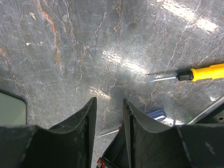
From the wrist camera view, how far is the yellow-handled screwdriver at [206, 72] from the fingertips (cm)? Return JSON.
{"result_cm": 14.6}
